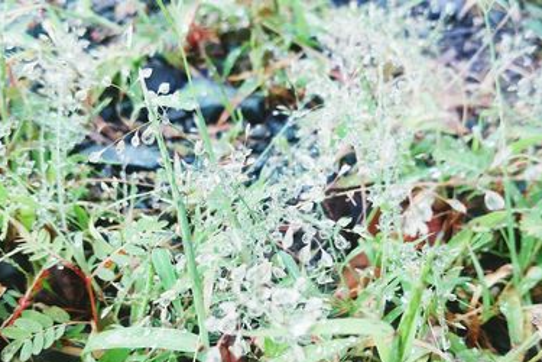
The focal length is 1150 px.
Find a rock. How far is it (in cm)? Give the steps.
Location: (221, 97)
Endpoints: (185, 89), (265, 115)
Apparent span = √((265 - 185)² + (115 - 89)²) = 84 px
Actual span ≈ 5.0 cm
Distance from the camera = focal length × actual span / apparent span = 1150 × 5.0 / 84 = 68.5 cm
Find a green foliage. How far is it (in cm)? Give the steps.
Location: (33, 333)
Endpoints: (0, 354), (67, 313)
Apparent span = √((67 - 0)² + (354 - 313)²) = 79 px
Actual span ≈ 3.3 cm
Distance from the camera = focal length × actual span / apparent span = 1150 × 3.3 / 79 = 48.0 cm
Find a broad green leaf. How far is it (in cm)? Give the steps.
Location: (143, 339)
Endpoints: (88, 339), (198, 339)
Apparent span = 198 - 88 = 110 px
Actual span ≈ 4.5 cm
Distance from the camera = focal length × actual span / apparent span = 1150 × 4.5 / 110 = 47.0 cm
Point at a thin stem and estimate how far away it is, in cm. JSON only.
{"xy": [187, 246], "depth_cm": 43.8}
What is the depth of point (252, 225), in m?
0.489
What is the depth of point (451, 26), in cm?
75.0
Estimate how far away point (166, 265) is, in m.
0.506
